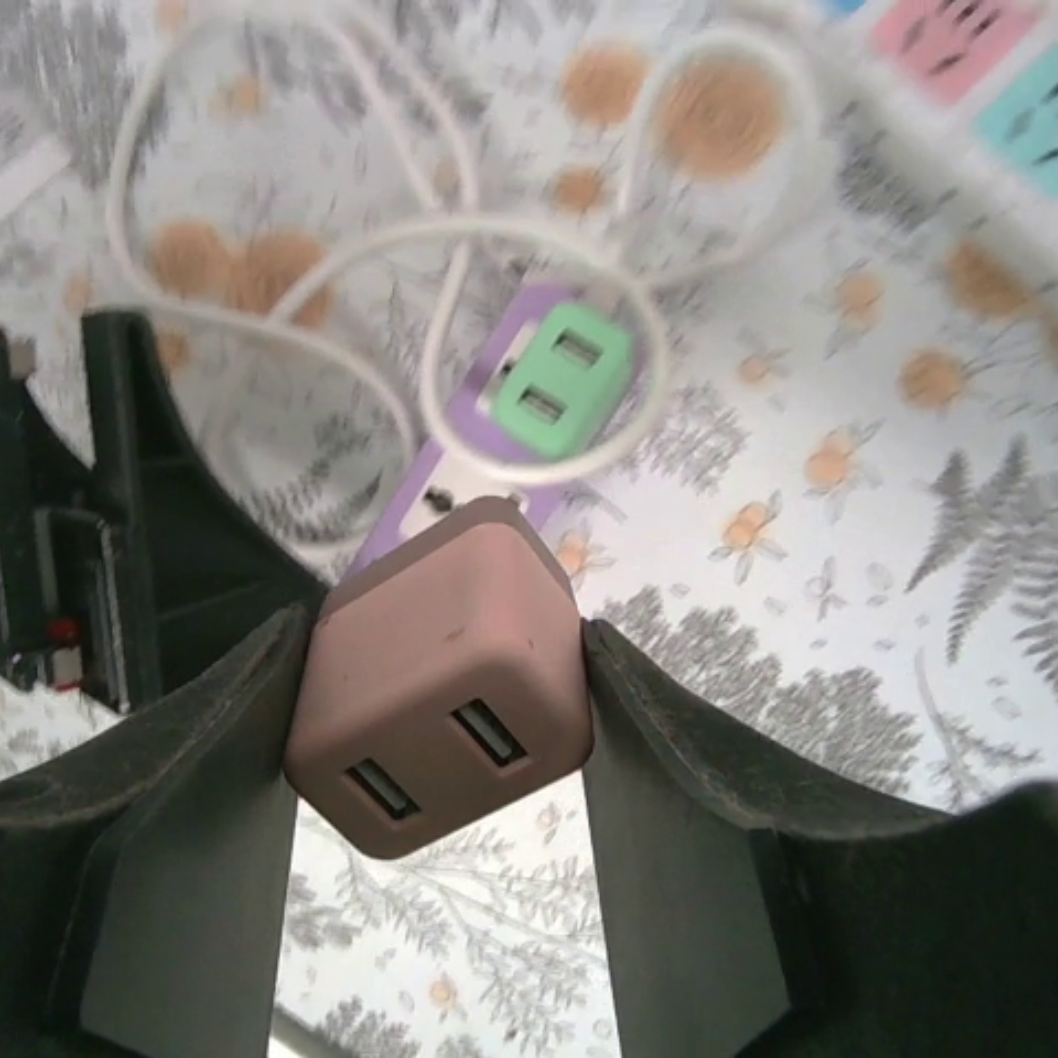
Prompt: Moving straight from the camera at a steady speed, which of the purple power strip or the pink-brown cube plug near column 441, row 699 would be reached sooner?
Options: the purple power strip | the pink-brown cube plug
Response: the pink-brown cube plug

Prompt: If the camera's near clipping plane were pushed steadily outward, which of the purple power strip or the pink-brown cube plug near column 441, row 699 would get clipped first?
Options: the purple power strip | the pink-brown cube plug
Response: the pink-brown cube plug

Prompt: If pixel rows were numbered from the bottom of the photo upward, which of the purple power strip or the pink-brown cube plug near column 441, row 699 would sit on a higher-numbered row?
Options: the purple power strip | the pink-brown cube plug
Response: the purple power strip

